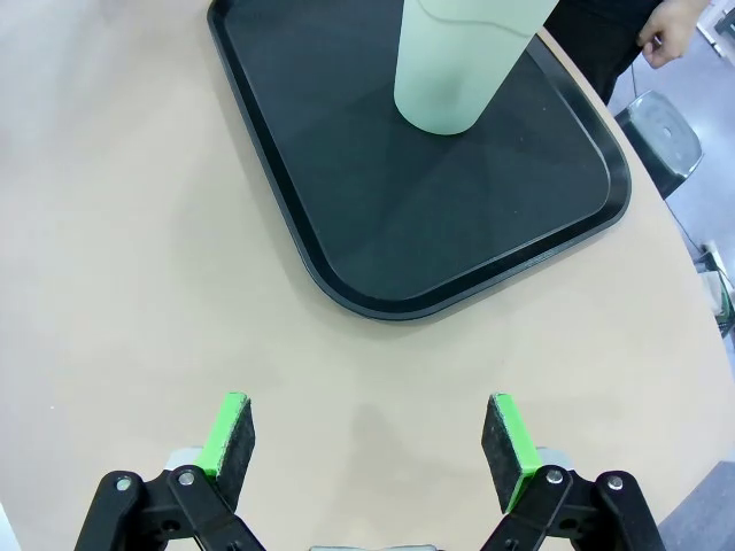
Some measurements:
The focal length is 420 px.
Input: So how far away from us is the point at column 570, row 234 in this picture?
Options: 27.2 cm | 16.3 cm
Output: 27.2 cm
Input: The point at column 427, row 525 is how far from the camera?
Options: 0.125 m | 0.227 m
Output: 0.227 m
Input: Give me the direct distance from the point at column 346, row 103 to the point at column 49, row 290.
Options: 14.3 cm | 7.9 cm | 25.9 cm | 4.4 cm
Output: 25.9 cm
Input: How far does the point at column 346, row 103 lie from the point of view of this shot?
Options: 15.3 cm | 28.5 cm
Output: 28.5 cm
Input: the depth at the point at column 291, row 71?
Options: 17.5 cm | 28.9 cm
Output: 28.9 cm
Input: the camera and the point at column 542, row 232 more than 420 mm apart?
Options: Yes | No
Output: No
